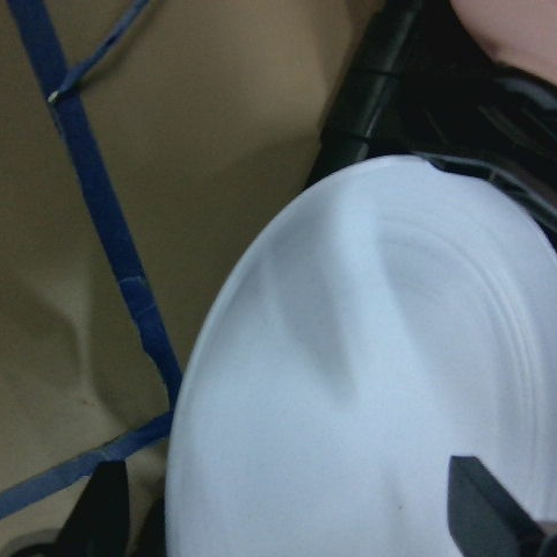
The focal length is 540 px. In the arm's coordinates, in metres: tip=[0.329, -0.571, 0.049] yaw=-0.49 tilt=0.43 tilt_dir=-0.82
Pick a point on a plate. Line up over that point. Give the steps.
Plate: pixel (395, 330)
Where the gripper would land: (263, 449)
Error right in the image: about 0.063 m
Error up in the image: about 0.027 m
Image right, in the arm's axes = (cos(yaw), sin(yaw)) = (cos(-0.49), sin(-0.49)) = (0.882, -0.471)
Image up, in the arm's axes = (-sin(yaw), cos(yaw)) = (0.471, 0.882)
Move = error right * image right + error up * image up = 0.063 * (0.882, -0.471) + 0.027 * (0.471, 0.882) = (0.068, -0.006) m
New position = tip + move = (0.329, -0.571) + (0.068, -0.006) = (0.397, -0.577) m
Distance to move = sqrt(0.068^2 + (-0.006)^2) = 0.068 m
Lined up already (within 0.02 m)? 0.068 >= 0.02, so no
